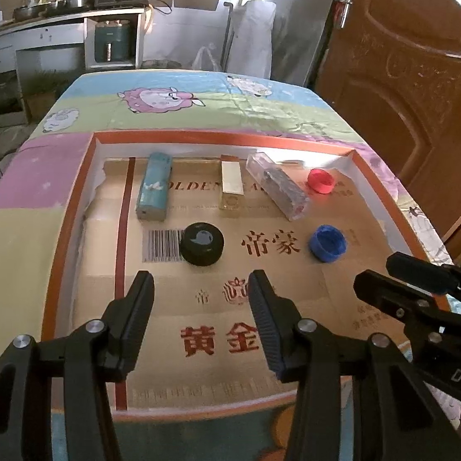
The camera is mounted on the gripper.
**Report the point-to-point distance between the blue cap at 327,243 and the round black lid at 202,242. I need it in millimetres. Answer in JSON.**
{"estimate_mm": 102}

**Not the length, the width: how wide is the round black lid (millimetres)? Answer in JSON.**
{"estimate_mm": 28}

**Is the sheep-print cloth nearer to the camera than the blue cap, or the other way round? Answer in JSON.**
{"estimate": "sheep-print cloth"}

